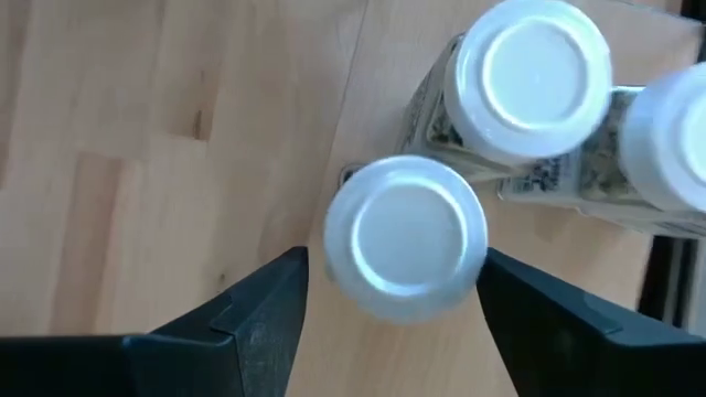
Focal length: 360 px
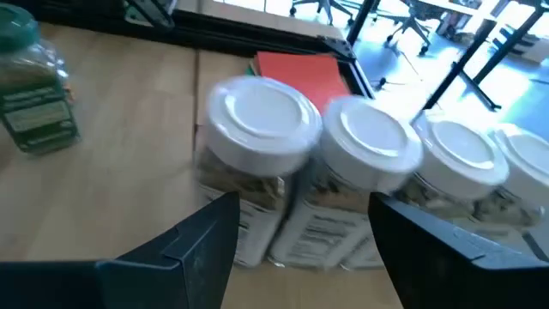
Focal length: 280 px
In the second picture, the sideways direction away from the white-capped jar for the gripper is left.
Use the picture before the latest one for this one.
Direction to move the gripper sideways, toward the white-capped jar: right.
